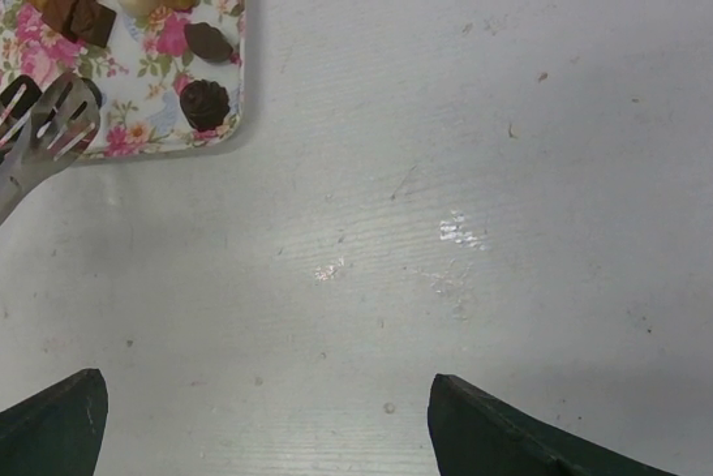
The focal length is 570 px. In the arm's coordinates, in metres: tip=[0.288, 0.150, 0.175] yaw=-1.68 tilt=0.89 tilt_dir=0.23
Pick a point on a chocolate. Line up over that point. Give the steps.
Chocolate: pixel (206, 104)
Where the gripper would land: (389, 332)
Offset right in the image ≈ -0.103 m
Offset up in the image ≈ 0.129 m
Image right, in the arm's axes = (cos(yaw), sin(yaw)) = (cos(-1.68), sin(-1.68)) = (-0.109, -0.994)
Image up, in the arm's axes = (-sin(yaw), cos(yaw)) = (0.994, -0.109)
Move = offset right · image right + offset up · image up = -0.103 · (-0.109, -0.994) + 0.129 · (0.994, -0.109) = (0.139, 0.088) m
Target = tip + move = (0.288, 0.150) + (0.139, 0.088) = (0.427, 0.238) m
Length of the move = √(0.139² + 0.088²) = 0.165 m
Lined up before the move (within 0.02 m)? 0.165 ≥ 0.02, so no
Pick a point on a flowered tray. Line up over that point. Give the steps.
Flowered tray: pixel (141, 71)
Where the gripper would land: (389, 332)
Offset right in the image ≈ -0.156 m
Offset up in the image ≈ 0.160 m
Image right, in the arm's axes = (cos(yaw), sin(yaw)) = (cos(-1.68), sin(-1.68)) = (-0.109, -0.994)
Image up, in the arm's axes = (-sin(yaw), cos(yaw)) = (0.994, -0.109)
Move = offset right · image right + offset up · image up = -0.156 · (-0.109, -0.994) + 0.160 · (0.994, -0.109) = (0.176, 0.138) m
Target = tip + move = (0.288, 0.150) + (0.176, 0.138) = (0.464, 0.288) m
Length of the move = √(0.176² + 0.138²) = 0.224 m
Lined up before the move (within 0.02 m)? 0.224 ≥ 0.02, so no
